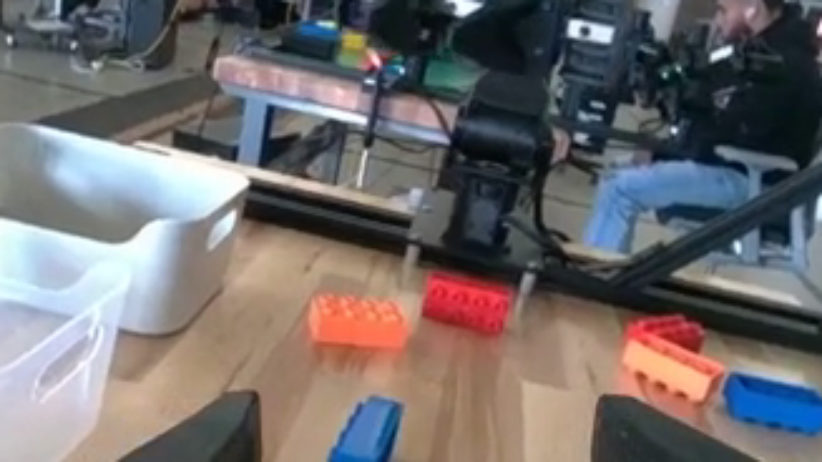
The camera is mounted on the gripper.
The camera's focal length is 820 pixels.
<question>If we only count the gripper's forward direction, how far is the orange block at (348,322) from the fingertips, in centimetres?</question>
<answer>41.1 centimetres</answer>
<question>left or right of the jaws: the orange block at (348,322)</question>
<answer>Left</answer>
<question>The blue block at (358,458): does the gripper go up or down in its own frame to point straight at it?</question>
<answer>Down</answer>
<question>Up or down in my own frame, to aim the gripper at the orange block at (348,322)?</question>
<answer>Down</answer>
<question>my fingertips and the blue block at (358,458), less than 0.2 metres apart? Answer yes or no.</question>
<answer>No</answer>
